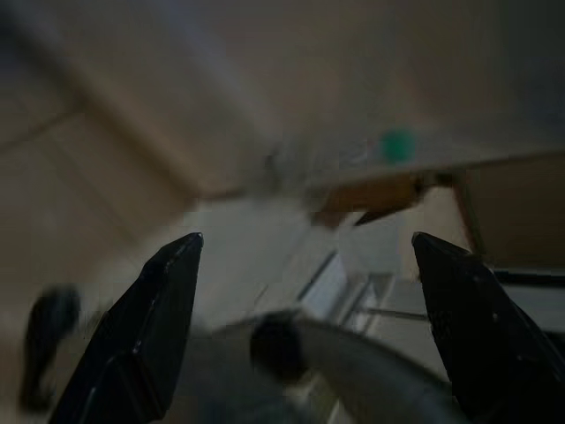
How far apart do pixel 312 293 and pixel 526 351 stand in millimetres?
1054

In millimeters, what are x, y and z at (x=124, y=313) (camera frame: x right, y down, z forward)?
(-34, 22, 76)

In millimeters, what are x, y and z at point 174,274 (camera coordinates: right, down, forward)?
(-27, 16, 90)

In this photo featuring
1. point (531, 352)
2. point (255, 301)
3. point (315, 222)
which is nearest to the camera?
point (531, 352)

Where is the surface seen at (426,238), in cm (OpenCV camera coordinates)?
(4.3, 0.9, 10.8)

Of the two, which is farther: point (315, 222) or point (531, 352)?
point (315, 222)

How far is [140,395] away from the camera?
0.07 meters

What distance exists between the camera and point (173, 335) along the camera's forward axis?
8.6cm

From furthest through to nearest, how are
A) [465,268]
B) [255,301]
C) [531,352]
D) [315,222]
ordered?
[315,222] → [255,301] → [465,268] → [531,352]

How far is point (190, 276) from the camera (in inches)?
4.01

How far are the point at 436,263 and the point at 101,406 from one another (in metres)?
0.08

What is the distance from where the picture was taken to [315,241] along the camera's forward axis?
1.13 m

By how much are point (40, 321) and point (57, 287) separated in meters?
0.06

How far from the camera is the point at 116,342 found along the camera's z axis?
6.9 centimetres

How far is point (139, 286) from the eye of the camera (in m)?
0.08

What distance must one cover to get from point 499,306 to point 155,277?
77 millimetres

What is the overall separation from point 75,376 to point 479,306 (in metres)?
0.08

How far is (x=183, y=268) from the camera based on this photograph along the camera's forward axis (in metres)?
0.10

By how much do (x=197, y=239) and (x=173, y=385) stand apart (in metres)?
0.04

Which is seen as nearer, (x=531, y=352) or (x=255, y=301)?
(x=531, y=352)

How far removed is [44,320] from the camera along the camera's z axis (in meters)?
0.56

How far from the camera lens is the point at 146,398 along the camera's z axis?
2.91 inches
